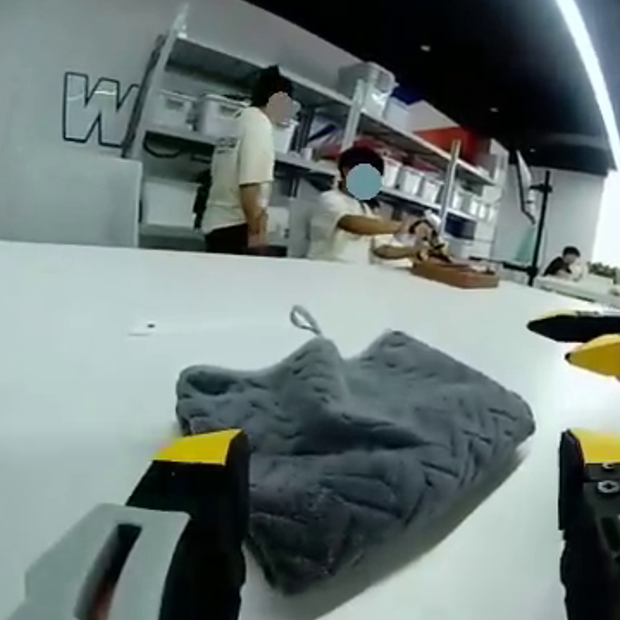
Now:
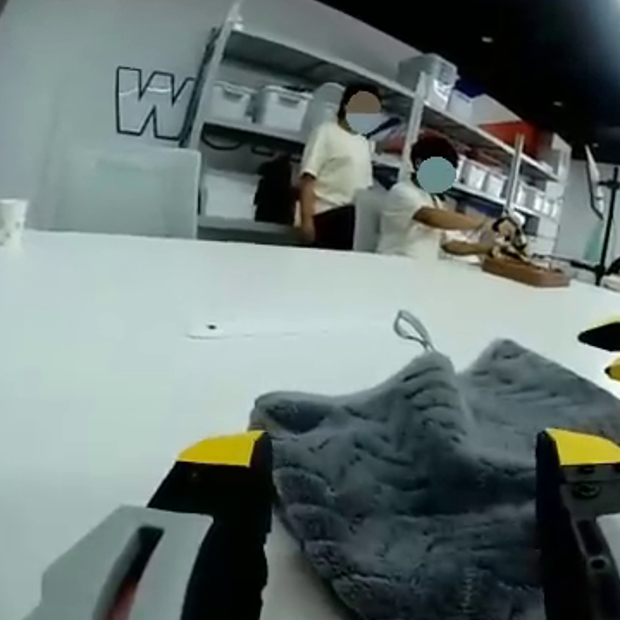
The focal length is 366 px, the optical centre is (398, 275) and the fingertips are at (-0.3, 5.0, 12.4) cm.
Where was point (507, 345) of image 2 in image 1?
[395, 335]
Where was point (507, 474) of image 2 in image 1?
[362, 426]
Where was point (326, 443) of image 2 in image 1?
[228, 401]
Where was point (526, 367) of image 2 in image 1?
[409, 353]
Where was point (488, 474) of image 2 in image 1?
[345, 426]
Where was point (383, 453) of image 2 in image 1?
[273, 413]
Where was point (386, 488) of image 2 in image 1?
[271, 436]
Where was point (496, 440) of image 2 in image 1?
[365, 404]
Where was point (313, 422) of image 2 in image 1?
[221, 388]
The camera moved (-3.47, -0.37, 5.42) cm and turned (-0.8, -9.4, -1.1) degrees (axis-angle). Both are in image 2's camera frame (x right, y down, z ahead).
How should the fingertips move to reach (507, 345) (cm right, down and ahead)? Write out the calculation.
In image 1: (395, 335)
Lens distortion: too large to triangulate
Depth ≈ 29.0 cm
Right of the camera ≈ 9.0 cm
Down from the camera ≈ 5.8 cm
From the fingertips = (right, down, depth) - fingertips = (9.0, 5.8, 29.0) - (-0.3, 5.0, 12.4) = (9.3, 0.8, 16.6) cm
Would the fingertips close on that exact spot? no
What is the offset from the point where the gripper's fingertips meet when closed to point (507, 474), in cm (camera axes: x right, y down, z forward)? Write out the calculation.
In image 1: (362, 426)
Lens distortion: too large to triangulate
Depth ≈ 13.2 cm
Right of the camera ≈ 4.6 cm
Down from the camera ≈ 8.4 cm
From the fingertips = (right, down, depth) - fingertips = (4.6, 8.4, 13.2) - (-0.3, 5.0, 12.4) = (4.9, 3.4, 0.8) cm
Would the fingertips close on that exact spot? no
